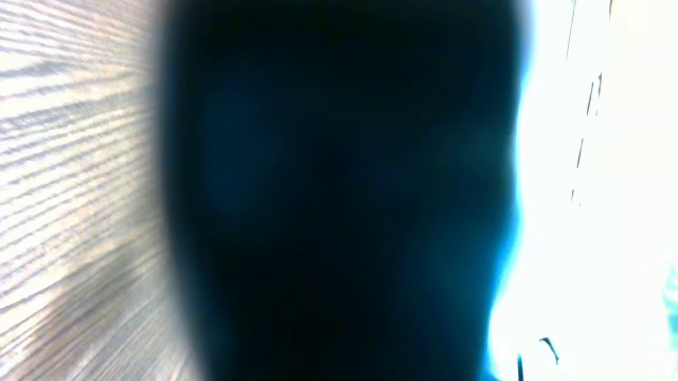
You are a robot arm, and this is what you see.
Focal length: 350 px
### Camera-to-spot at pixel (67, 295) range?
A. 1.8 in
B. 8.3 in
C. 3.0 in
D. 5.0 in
B.

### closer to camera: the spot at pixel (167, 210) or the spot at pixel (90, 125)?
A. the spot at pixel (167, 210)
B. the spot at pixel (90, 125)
B.

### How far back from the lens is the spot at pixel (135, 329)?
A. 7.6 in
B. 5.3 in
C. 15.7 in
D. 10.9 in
D.

